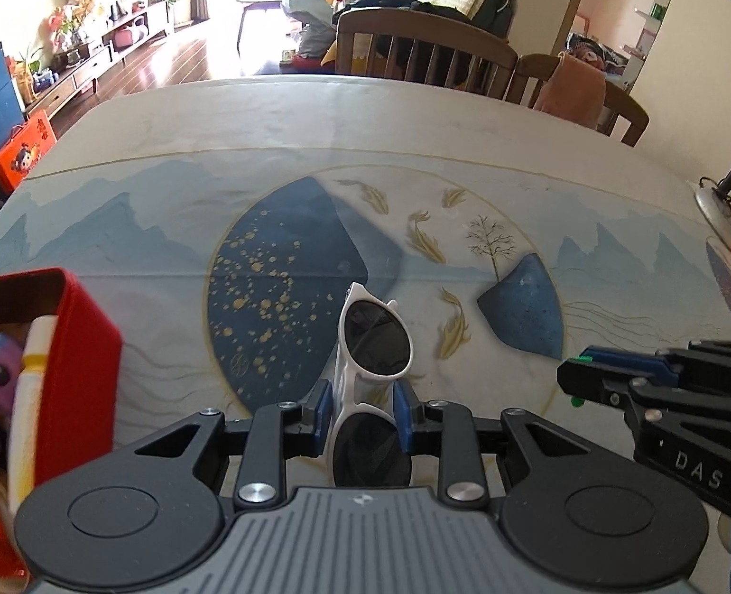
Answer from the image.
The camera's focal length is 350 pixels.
<question>How much distance lies between pixel (238, 16) and pixel (114, 313), point to point (millimeters)? No need to be exact.</question>
<answer>Close to 3227 millimetres.</answer>
<question>what is distance of pixel (610, 350) to the camera
Answer in millimeters. No need to be exact.</question>
<answer>About 143 millimetres.</answer>
<question>Quick one: depth of pixel (238, 16) (millimeters)? No need to be exact.</question>
<answer>Pixel (238, 16) sits about 2168 millimetres away.</answer>
<question>Where along the depth axis is pixel (374, 205), counting from the camera (millimeters)? No need to be exact.</question>
<answer>Pixel (374, 205) sits about 268 millimetres away.</answer>
<question>What's the range from the camera to pixel (114, 313) (millimeters)? No need to be exact.</question>
<answer>About 190 millimetres from the camera.</answer>
